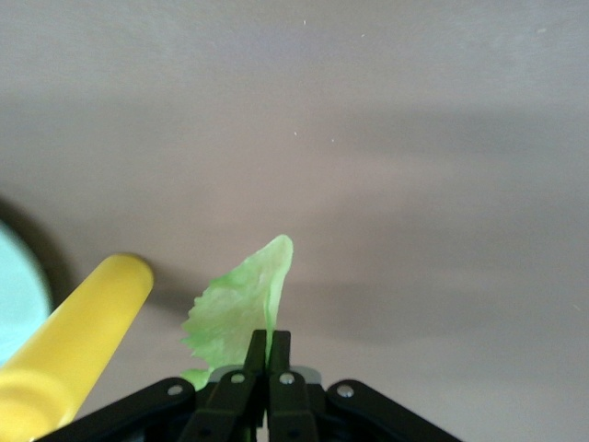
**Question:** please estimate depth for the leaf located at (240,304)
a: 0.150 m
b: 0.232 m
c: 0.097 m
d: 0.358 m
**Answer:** a

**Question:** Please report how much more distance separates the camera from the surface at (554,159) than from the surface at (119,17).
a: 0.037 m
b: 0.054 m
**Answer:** a

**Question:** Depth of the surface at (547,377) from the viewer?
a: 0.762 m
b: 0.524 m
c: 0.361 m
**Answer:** c

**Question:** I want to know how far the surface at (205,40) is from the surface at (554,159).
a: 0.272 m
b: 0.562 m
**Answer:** a

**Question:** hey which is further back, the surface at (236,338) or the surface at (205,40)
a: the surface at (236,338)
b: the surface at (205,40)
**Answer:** b

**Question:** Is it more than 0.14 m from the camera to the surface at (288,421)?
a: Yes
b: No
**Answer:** b

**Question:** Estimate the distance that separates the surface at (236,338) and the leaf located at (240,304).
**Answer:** 0.015 m.

